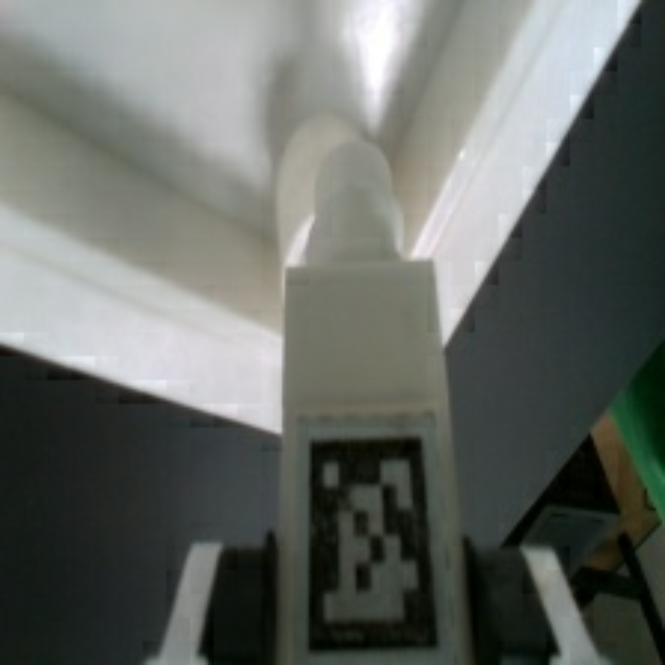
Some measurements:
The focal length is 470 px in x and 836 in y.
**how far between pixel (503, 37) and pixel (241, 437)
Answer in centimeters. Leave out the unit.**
14.5

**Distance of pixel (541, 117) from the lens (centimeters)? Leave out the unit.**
13.1

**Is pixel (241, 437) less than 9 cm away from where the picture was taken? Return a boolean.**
false

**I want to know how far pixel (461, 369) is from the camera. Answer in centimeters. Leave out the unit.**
22.2

